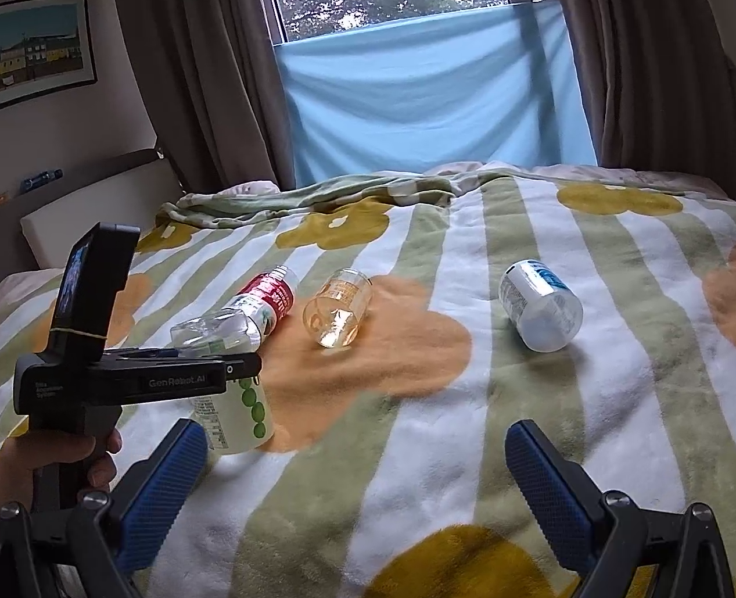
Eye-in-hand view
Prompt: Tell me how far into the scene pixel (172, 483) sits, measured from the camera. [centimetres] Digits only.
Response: 7.9

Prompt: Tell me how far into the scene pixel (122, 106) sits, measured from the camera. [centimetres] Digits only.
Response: 106.7

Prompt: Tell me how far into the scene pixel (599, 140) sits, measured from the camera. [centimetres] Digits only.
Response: 87.3

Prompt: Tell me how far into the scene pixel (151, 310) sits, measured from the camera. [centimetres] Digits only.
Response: 57.8

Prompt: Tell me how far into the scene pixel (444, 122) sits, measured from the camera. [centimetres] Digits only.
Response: 111.9

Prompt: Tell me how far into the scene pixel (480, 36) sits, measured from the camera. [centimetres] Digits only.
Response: 93.2

